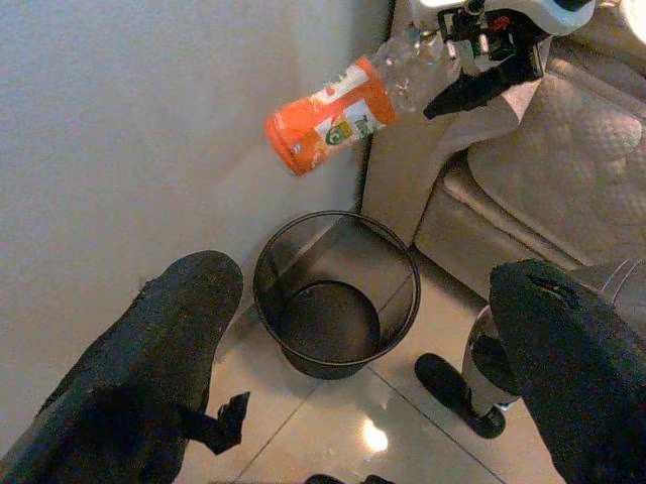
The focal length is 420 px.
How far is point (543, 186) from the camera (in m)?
0.59
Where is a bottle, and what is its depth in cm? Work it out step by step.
Pixel: (389, 85)
Edges: (345, 72), (380, 127)
Span in pixels = √((380 - 345)² + (127 - 72)²) = 65 px
Actual span ≈ 4.9 cm
Distance = focal length · actual span / span in pixels = 420 · 4.9 / 65 = 31.7 cm
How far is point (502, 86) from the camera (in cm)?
27.5
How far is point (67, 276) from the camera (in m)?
0.39
